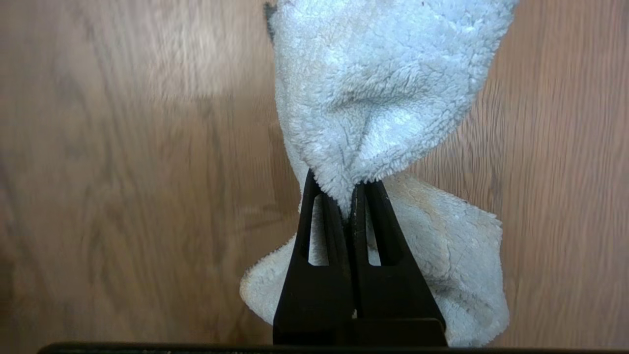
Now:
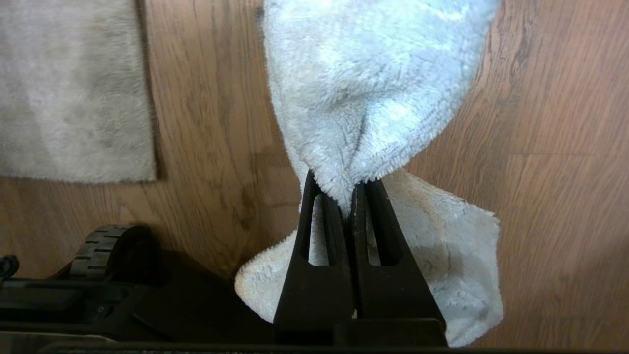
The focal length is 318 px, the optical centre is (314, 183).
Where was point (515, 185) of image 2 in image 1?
[512, 307]
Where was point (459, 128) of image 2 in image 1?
hidden
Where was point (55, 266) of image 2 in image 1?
out of view
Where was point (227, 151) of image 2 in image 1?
[221, 294]
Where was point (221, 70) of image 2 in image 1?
[215, 218]
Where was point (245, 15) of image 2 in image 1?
[237, 171]
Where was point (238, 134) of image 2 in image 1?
[232, 277]
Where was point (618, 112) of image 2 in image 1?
[595, 232]
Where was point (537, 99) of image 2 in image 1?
[517, 226]
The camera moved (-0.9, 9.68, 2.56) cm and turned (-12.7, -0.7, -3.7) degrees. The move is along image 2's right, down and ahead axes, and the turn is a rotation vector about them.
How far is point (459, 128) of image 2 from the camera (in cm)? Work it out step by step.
In image 1: hidden, so can't triangulate
Depth by eye ≈ 45.4 cm
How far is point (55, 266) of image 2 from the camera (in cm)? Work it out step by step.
In image 1: out of view, so can't triangulate
Depth by eye ≈ 59.8 cm
